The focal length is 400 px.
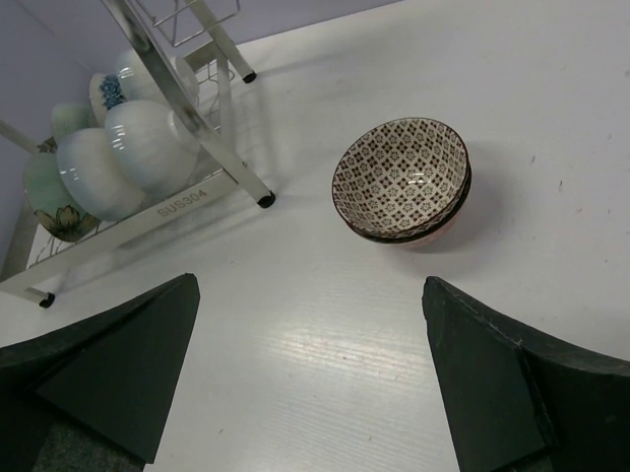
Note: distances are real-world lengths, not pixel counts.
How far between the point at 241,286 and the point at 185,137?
182 mm

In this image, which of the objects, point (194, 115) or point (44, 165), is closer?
point (194, 115)

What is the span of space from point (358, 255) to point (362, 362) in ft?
0.346

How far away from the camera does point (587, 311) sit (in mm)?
291

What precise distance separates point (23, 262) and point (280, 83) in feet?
1.496

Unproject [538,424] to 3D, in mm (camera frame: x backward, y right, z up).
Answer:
(-68, 39, -33)

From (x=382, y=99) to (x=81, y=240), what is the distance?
416 millimetres

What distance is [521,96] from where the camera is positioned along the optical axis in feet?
1.321

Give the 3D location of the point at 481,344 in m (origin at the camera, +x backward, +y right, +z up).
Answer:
(-0.092, 0.039, -0.025)

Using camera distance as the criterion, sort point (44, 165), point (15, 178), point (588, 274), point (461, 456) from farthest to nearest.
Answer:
point (15, 178) → point (44, 165) → point (588, 274) → point (461, 456)

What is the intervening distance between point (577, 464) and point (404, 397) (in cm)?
27.6

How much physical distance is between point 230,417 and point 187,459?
0.184 feet

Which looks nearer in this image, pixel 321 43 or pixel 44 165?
pixel 44 165

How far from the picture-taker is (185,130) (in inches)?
18.09

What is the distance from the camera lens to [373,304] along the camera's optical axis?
368 mm

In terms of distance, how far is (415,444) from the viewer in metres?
0.301

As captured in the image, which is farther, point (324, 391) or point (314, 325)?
point (314, 325)

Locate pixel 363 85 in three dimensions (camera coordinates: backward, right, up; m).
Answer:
(-0.515, 0.063, 0.194)

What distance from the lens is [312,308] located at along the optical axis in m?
0.395

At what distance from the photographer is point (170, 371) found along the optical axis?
12.4 cm

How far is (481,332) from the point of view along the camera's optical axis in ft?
0.303

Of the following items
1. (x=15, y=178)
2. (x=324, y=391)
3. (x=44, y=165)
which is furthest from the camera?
(x=15, y=178)

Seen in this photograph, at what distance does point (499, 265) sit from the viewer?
0.334 m
